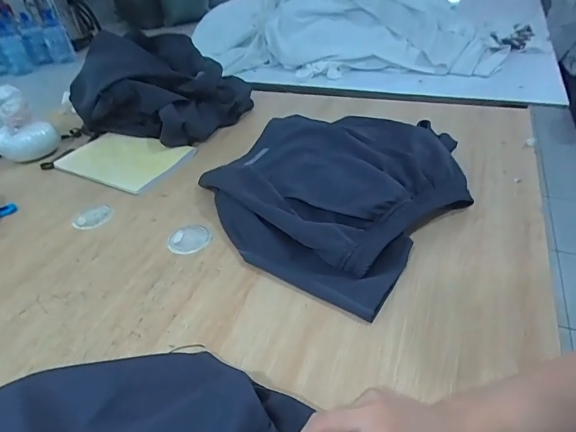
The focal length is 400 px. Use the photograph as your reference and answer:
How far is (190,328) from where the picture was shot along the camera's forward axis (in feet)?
1.620

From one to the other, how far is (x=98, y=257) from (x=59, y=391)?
249 millimetres

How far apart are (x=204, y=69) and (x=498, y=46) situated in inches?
32.09

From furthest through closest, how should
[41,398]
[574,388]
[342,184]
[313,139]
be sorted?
[313,139], [342,184], [41,398], [574,388]

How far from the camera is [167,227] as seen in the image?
0.657 meters

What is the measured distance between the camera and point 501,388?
0.342 meters

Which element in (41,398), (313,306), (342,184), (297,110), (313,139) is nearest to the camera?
(41,398)

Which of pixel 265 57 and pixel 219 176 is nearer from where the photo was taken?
pixel 219 176

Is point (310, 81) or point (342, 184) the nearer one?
point (342, 184)

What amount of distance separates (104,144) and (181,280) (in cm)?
47.6

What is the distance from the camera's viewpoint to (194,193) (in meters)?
0.733

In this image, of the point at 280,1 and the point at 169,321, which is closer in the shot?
the point at 169,321

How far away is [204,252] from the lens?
59.7 cm

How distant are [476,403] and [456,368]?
0.102 m

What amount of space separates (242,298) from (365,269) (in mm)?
164

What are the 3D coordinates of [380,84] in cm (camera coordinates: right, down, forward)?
(26.6, -38.1, 116.4)

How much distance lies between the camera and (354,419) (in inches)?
11.93

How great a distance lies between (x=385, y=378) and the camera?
422 millimetres

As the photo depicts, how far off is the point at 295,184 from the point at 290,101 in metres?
0.504

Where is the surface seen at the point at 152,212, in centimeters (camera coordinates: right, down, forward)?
(-23.2, -0.6, 68.8)

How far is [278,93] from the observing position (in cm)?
109.8

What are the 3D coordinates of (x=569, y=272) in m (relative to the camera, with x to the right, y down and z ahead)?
(1.037, 0.210, 1.486)

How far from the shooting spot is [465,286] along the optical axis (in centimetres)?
51.6
